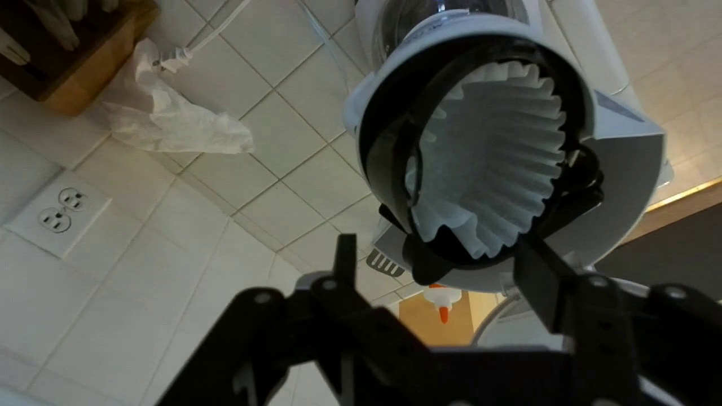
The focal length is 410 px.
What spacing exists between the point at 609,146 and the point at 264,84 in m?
0.44

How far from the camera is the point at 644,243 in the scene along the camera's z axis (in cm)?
195.6

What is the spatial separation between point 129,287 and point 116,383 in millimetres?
119

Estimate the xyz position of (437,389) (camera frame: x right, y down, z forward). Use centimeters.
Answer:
(1.3, 3.3, 7.4)

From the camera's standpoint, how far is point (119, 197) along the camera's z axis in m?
0.59

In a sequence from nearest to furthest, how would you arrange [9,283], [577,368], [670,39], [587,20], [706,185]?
[577,368], [9,283], [587,20], [670,39], [706,185]

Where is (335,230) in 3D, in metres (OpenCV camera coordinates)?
(-0.051, 0.045, 0.741)

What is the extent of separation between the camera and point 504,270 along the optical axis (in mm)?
353

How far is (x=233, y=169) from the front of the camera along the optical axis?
0.67m

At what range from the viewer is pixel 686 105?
1.49 metres

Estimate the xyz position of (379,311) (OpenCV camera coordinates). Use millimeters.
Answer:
(4, 26, 101)

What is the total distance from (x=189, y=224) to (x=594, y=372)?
668mm

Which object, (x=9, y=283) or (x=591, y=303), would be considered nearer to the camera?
(x=591, y=303)

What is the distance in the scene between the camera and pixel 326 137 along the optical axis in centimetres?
61.7

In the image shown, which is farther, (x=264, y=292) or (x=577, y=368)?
(x=264, y=292)

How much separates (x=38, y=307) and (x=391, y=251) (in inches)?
15.87

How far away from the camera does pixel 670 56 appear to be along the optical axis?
1.39m

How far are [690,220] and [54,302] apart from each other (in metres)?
2.28

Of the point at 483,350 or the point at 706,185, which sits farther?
the point at 706,185

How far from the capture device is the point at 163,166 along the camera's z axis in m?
0.67

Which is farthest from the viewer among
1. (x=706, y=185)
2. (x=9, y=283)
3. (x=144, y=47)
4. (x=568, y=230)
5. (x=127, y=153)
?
(x=706, y=185)

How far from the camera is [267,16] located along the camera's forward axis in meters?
0.51

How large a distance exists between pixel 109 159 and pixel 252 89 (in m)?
0.24
